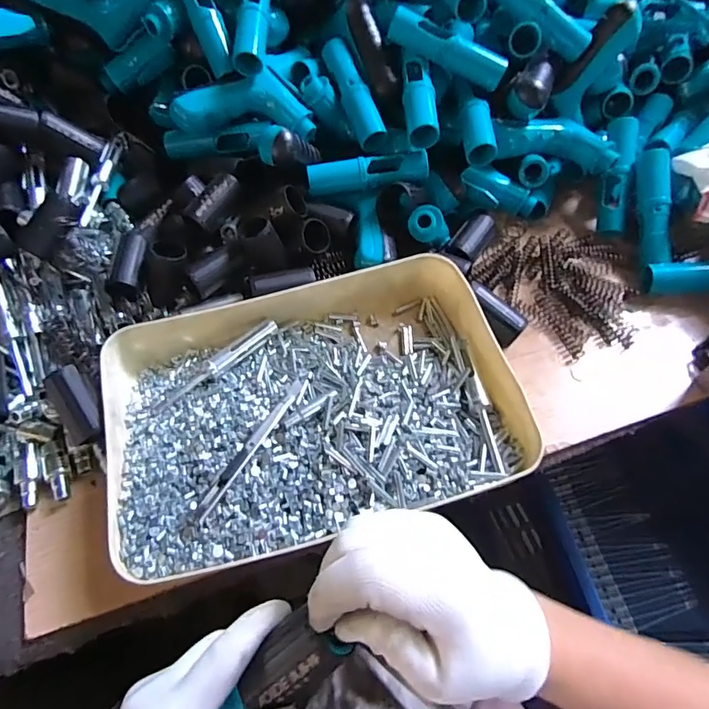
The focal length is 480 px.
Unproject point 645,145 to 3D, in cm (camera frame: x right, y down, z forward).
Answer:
(32.5, -23.3, 55.7)

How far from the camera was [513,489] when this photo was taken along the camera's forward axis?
2.474ft

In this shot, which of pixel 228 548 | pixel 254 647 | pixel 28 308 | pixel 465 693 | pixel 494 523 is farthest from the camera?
pixel 494 523

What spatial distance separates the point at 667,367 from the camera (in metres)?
0.466

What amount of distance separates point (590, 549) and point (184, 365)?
1.875 feet

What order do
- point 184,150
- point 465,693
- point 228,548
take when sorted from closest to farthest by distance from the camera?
point 465,693
point 228,548
point 184,150

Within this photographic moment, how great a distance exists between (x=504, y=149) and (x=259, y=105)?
10.17 inches

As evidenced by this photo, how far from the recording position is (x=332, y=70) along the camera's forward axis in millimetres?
512

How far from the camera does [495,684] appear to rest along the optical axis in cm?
23.3

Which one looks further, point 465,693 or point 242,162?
point 242,162

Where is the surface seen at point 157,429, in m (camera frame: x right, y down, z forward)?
(-0.168, 0.064, 0.403)

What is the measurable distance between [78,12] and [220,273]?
0.301 metres

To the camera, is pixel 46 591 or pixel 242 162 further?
pixel 242 162

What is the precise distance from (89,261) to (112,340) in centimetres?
10.8

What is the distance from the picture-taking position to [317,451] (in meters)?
0.378

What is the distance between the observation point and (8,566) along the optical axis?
371 millimetres

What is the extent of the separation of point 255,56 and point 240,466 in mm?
387

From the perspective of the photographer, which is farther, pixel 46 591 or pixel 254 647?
pixel 46 591

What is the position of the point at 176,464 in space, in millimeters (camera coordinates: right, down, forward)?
(-142, 87, 377)

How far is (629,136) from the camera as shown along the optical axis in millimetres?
531

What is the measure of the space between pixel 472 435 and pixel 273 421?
164mm

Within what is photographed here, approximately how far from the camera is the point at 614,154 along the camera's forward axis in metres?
0.514

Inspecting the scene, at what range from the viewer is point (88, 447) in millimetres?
409
